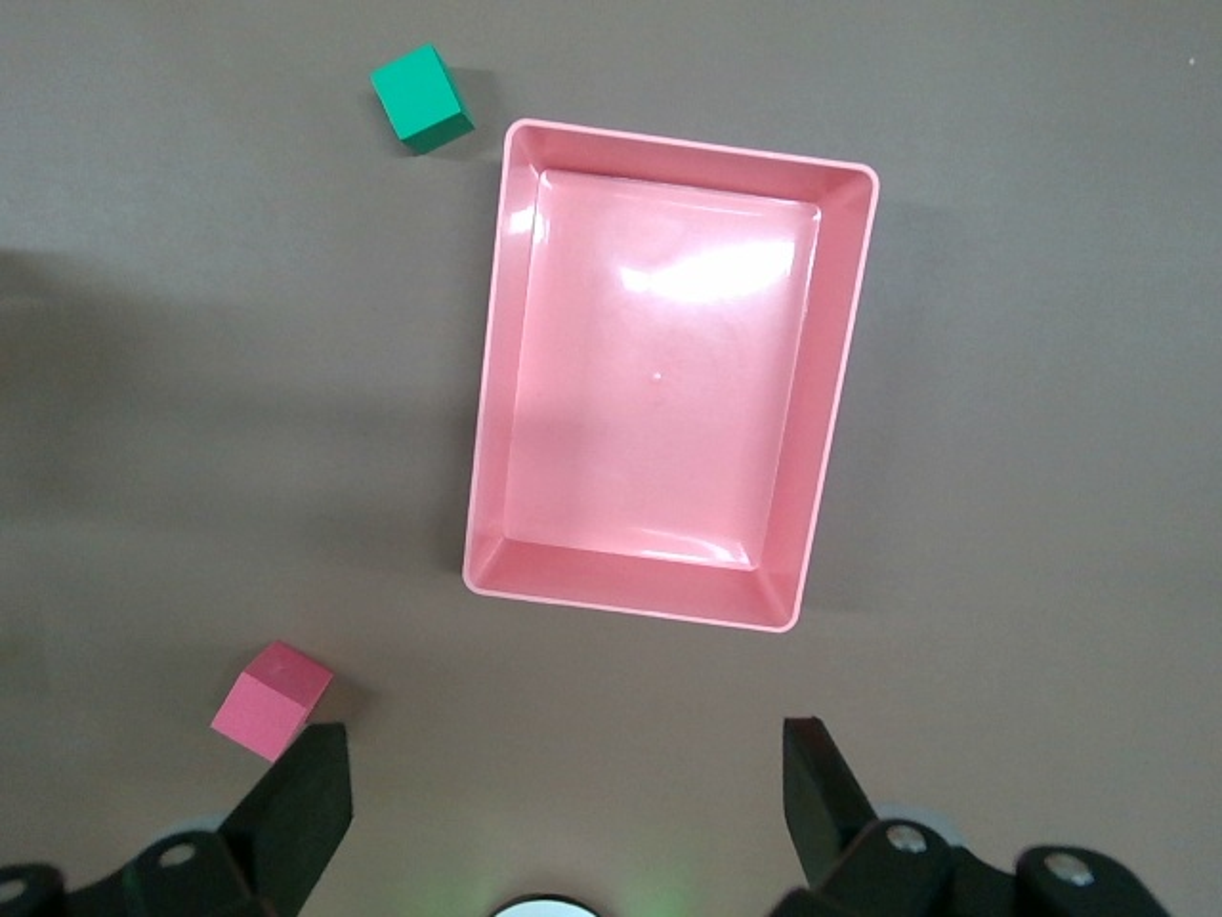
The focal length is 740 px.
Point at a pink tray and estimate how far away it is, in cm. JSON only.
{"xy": [676, 281], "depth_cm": 58.0}
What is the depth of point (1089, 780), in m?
0.660
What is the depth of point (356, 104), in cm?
56.0
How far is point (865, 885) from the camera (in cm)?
9.4
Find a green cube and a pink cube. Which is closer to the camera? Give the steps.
Green cube: at (417, 90), depth ≈ 51.1 cm
Pink cube: at (277, 688), depth ≈ 60.0 cm
Comparison: 51.1 < 60.0
Answer: green cube
